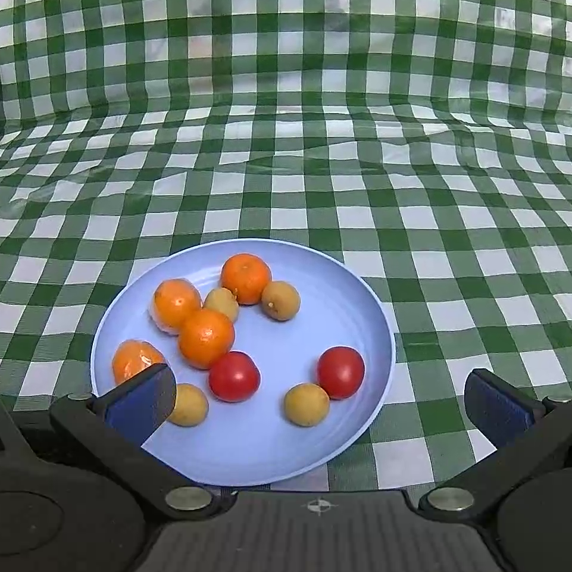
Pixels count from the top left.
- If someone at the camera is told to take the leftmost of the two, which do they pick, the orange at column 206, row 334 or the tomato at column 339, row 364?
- the orange
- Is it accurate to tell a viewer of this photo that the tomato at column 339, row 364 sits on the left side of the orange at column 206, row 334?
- no
